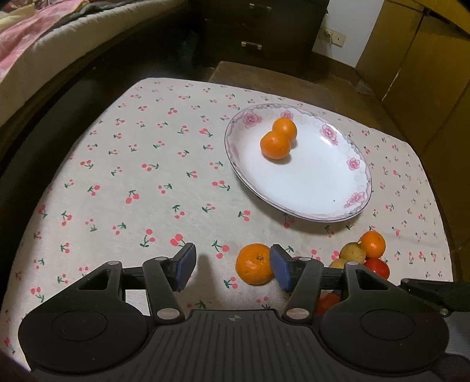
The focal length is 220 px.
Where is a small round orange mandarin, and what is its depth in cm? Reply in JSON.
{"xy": [275, 145], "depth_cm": 24.2}
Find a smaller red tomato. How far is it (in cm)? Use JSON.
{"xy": [382, 266], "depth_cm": 18.4}
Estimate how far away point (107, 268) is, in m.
0.086
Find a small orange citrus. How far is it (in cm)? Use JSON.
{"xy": [252, 264], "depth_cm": 16.7}
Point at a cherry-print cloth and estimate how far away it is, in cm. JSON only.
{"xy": [147, 182], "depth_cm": 22.0}
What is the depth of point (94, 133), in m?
0.246
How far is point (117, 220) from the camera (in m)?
0.190
